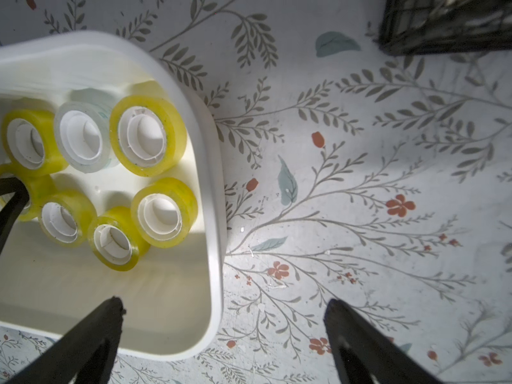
For the yellow roll at <170, 226>, the width is 49 mm.
